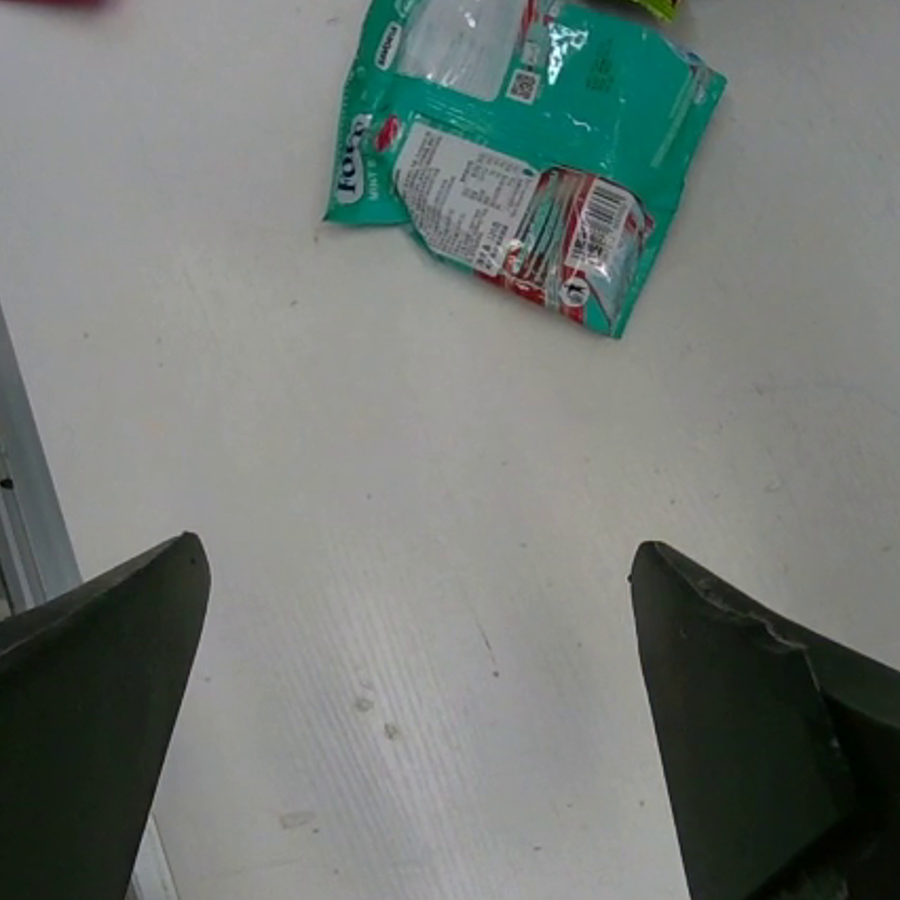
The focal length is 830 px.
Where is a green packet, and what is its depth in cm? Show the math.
Location: (525, 127)
Opposite edges: (350, 74), (676, 201)
Span in pixels = √((676 − 350)² + (201 − 74)²) = 350 px
Real span ≈ 15.0 cm
Distance from the camera = focal length × real span ÷ span in pixels = 830 × 15.0 ÷ 350 = 35.6 cm
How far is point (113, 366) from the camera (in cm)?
38.2
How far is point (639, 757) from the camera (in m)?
0.32
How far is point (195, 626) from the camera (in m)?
0.15
